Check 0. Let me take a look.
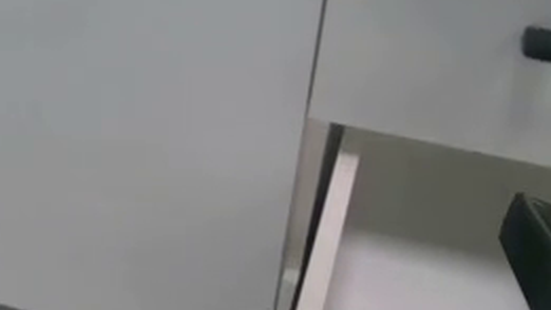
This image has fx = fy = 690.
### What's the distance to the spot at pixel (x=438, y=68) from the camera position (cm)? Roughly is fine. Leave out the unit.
54

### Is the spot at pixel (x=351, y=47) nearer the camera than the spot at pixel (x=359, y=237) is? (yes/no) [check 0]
Yes

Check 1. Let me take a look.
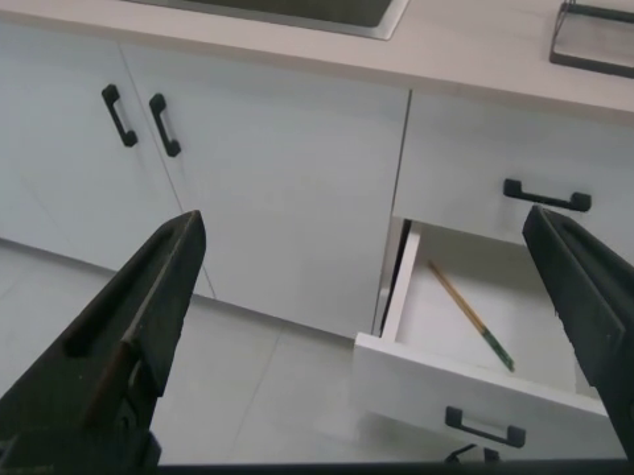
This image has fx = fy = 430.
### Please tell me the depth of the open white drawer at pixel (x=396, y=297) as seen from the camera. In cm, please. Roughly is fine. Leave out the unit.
62

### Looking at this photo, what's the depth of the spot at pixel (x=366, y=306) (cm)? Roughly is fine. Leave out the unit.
88

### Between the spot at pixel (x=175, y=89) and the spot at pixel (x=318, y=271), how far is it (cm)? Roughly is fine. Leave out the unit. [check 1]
41

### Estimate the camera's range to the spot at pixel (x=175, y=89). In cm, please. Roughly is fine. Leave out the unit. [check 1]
61

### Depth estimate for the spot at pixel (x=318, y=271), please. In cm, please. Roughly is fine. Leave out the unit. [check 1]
84

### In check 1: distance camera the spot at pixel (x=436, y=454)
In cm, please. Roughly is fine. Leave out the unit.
95

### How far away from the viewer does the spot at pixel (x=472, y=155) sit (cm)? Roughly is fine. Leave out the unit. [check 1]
54

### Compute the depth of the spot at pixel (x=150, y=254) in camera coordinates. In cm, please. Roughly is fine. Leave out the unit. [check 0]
77

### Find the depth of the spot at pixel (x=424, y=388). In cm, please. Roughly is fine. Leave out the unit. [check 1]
56

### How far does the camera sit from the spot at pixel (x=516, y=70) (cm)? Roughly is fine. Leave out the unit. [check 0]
53

